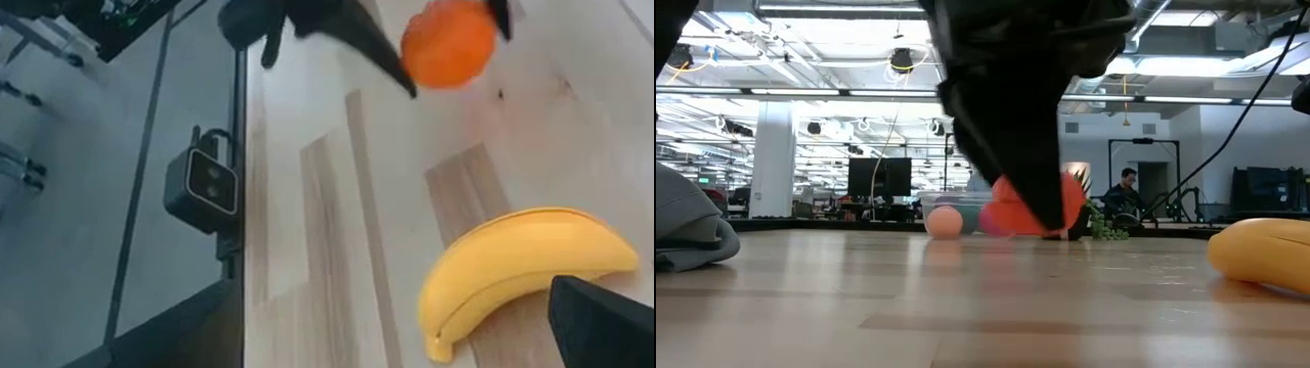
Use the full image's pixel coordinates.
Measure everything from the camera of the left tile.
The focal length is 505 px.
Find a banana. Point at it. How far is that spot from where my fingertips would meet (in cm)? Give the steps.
Where the fingertips would meet: at (397, 294), depth ≈ 10.9 cm
Banana: at (520, 277), depth ≈ 20.8 cm
Ahead = object depth − fingertip depth = 20.8 − 10.9 = 9.9 cm
Right of the fingertips ≈ 6.1 cm
Down from the fingertips ≈ 1.0 cm
Total distance = √(ahead² + right² + down²) = √(9.9² + 6.1² + 1.0²) = 11.7 cm
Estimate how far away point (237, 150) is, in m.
0.424
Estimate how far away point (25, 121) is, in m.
3.667
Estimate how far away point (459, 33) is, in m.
0.252
